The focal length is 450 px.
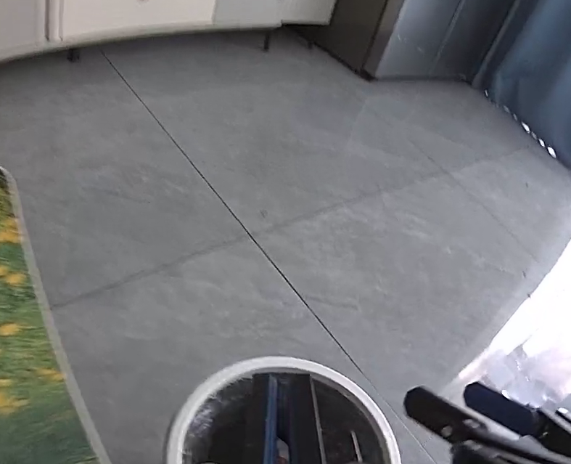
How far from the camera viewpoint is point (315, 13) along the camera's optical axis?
1.754m

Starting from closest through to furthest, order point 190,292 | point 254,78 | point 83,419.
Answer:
point 83,419 → point 190,292 → point 254,78

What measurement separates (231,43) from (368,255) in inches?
46.84

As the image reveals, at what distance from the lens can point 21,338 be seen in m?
0.225

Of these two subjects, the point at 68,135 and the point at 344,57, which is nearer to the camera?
the point at 68,135

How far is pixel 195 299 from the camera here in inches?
32.96

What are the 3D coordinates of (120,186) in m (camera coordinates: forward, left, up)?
(1.001, 0.387, 0.111)

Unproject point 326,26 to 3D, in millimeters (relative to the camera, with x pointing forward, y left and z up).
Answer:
(1869, -184, 935)

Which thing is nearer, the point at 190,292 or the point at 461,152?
the point at 190,292

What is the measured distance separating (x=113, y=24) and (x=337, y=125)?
2.710ft

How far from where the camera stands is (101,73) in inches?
53.31

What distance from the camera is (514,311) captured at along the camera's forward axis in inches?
41.85

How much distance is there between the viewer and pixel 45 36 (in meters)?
1.146

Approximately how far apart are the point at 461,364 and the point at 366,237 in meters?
0.388

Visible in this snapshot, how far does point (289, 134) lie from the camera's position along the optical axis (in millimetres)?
1347

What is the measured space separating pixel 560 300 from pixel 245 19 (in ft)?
4.850

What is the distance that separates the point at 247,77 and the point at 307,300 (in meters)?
0.984

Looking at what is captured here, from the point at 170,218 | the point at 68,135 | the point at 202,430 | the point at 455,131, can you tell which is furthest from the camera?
the point at 455,131

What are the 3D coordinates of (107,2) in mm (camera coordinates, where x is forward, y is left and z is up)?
(1203, 556, 739)

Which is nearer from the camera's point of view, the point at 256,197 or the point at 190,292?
the point at 190,292

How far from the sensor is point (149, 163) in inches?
42.70

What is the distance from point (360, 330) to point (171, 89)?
976mm

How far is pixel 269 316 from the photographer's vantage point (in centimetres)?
85.6
